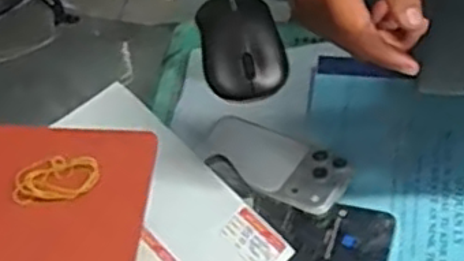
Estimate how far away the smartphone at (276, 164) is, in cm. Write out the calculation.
Edge pixels: (206, 136), (344, 192)
Real size parallel to the image plane ≈ 13.8 cm
Size in pixels = √((344 − 206)² + (192 − 136)²) = 149 px
Focal length ≈ 780 px
Depth = focal length × real size ÷ size in pixels = 780 × 13.8 ÷ 149 = 72.2 cm
